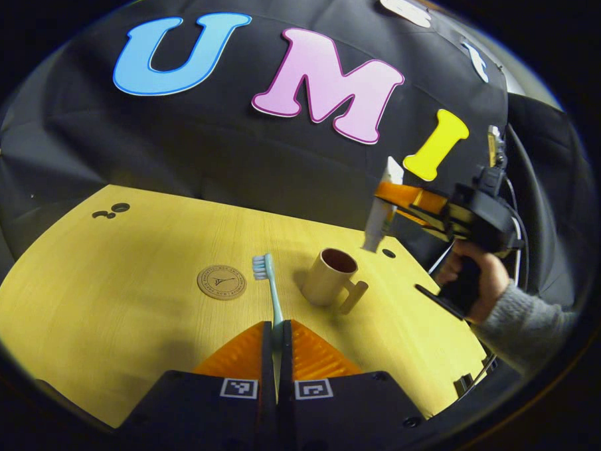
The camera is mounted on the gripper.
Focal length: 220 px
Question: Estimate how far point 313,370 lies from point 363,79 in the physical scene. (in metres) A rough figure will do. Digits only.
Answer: 0.63

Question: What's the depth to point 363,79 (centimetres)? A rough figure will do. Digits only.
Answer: 41

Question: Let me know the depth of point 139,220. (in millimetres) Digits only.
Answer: 425

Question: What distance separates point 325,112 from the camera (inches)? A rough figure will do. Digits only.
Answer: 18

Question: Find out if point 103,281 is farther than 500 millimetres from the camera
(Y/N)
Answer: N

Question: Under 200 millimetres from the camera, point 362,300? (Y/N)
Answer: N

